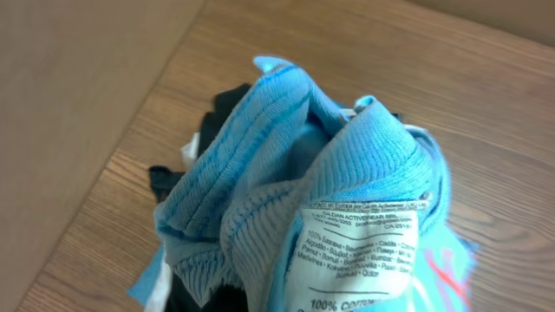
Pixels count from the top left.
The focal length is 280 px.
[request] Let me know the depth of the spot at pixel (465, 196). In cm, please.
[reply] 34.1
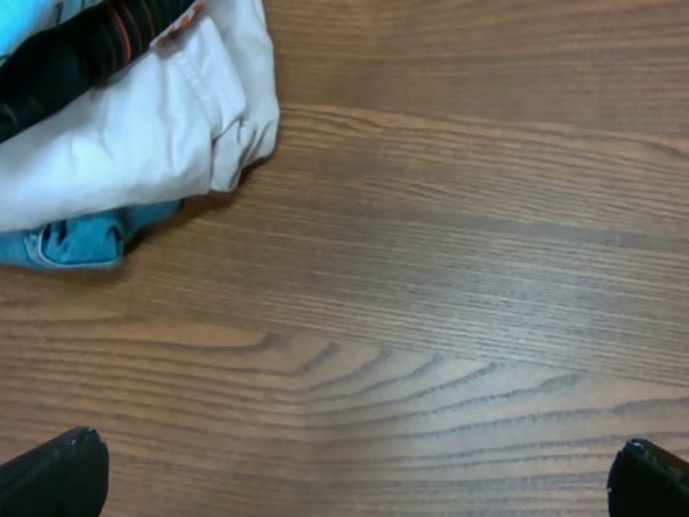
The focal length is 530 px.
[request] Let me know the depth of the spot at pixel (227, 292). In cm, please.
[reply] 33.3
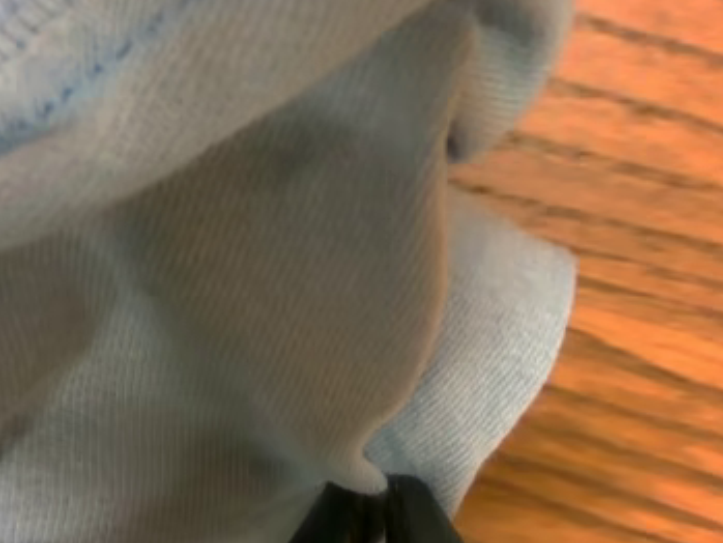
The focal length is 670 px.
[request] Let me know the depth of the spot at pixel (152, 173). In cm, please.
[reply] 8.2
